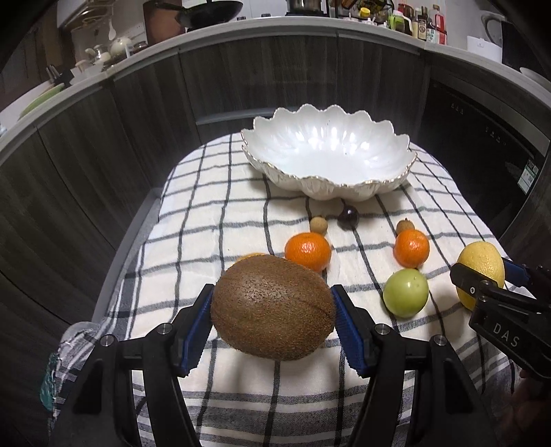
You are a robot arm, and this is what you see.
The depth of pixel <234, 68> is 60.6 centimeters.
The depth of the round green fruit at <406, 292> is 15.7 centimeters.
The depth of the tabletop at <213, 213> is 29.7 centimeters.
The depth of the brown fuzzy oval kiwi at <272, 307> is 8.5 centimeters.
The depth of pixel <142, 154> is 87.9 centimeters.
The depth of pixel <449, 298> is 17.8 centimeters.
